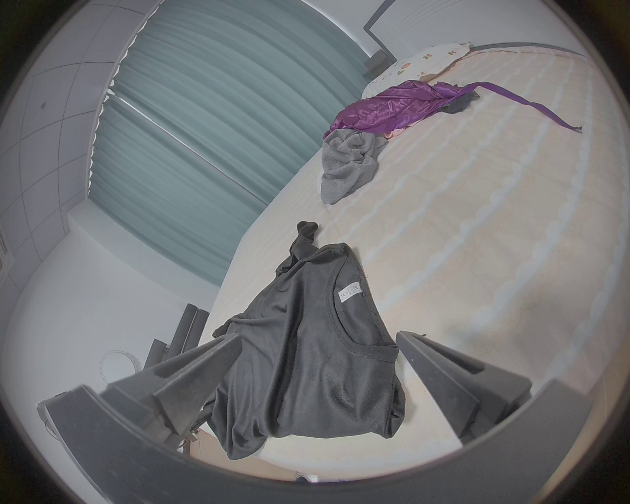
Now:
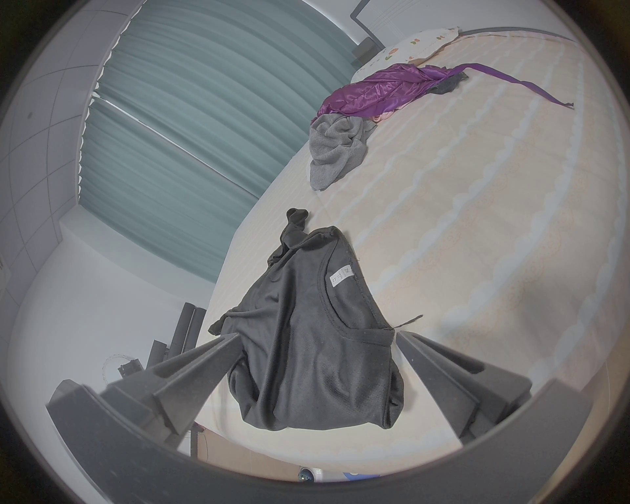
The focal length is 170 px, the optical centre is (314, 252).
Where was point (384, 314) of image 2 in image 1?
[390, 332]
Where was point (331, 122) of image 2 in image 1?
[344, 138]
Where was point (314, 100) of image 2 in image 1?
[325, 111]
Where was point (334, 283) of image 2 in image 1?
[342, 299]
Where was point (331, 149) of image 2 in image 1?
[343, 164]
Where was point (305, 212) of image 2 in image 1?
[315, 225]
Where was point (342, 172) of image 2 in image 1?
[352, 188]
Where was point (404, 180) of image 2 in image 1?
[413, 201]
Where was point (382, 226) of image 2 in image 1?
[390, 245]
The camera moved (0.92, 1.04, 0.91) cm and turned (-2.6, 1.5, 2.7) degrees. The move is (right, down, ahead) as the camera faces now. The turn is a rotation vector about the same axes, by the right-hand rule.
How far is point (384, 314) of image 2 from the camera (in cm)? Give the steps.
Match in image 1: (390, 332)
Lens distortion: too large to triangulate
Estimated depth ≈ 15.9 cm
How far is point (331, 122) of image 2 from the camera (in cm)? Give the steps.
Match in image 1: (344, 138)
Lens distortion: too large to triangulate
Estimated depth ≈ 34.6 cm
